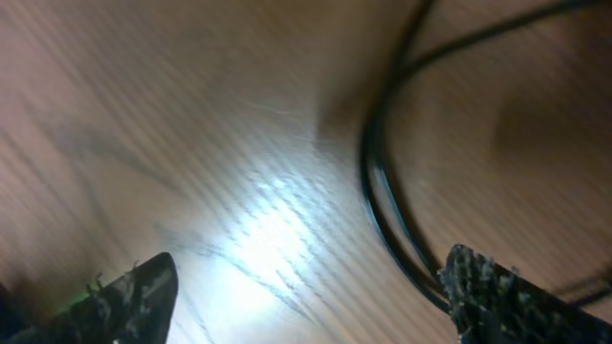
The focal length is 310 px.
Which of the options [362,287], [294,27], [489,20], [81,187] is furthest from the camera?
[81,187]

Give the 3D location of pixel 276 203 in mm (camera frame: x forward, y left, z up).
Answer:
(166, 14, -17)

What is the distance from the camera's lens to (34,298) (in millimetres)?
241

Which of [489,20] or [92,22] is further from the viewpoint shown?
[92,22]

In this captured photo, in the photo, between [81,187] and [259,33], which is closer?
[259,33]

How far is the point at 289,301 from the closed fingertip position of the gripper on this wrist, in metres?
0.093

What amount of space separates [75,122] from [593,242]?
278 mm

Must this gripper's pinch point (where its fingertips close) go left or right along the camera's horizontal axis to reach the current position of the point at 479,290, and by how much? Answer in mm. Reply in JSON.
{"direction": "right", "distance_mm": 42}

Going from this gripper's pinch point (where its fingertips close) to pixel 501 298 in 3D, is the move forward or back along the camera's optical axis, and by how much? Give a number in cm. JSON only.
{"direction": "back", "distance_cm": 2.7}

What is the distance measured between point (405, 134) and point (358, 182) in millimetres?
32

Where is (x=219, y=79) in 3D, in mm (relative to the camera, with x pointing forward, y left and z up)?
(158, 43, 46)

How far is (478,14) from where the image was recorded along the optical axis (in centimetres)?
12.3

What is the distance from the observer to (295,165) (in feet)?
0.520

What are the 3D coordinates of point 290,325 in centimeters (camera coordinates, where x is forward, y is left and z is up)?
(18.2, 0.8, -9.1)

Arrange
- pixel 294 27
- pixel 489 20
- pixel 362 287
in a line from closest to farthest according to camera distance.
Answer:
pixel 489 20 < pixel 294 27 < pixel 362 287

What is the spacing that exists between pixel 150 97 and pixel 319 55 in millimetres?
98

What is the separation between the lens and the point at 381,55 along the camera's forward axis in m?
0.136

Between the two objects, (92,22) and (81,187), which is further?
(81,187)

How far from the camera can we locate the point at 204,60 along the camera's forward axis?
0.158m

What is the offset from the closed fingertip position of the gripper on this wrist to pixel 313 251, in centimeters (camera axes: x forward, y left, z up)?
(7.2, -0.6, -0.9)

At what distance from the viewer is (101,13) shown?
16.8 centimetres

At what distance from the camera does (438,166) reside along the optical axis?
141 mm

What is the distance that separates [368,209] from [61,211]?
207 mm

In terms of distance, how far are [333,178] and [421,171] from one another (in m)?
0.041

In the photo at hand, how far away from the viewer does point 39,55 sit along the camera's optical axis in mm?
185

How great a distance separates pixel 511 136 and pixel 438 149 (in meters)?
0.029

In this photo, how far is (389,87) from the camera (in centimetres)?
13.8
